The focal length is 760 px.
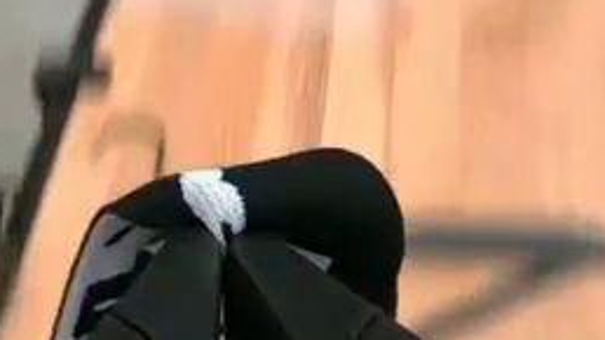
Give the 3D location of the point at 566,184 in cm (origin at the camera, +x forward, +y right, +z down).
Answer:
(53.5, 16.5, 0.8)

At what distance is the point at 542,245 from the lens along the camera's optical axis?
1.639 ft

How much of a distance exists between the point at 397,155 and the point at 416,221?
2.08 inches

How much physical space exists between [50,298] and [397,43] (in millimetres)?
319

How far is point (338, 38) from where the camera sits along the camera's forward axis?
0.599 metres

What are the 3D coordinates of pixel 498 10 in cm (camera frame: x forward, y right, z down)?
(61.9, 14.6, -12.4)

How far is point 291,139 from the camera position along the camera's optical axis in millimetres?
544

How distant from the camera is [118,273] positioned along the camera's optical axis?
104 millimetres

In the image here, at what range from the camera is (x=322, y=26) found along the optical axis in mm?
602

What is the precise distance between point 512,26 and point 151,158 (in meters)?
0.291

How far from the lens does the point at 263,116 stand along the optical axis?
21.82 inches

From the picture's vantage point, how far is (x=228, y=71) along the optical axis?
22.65 inches

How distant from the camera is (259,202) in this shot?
0.105 m

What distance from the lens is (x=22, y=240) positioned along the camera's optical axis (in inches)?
19.21

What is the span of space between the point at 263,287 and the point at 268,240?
0.015 meters

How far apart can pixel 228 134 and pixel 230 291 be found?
459 mm

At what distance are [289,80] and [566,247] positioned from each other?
8.35 inches

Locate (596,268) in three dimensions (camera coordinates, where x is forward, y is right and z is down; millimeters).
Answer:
(502, 170, 57)
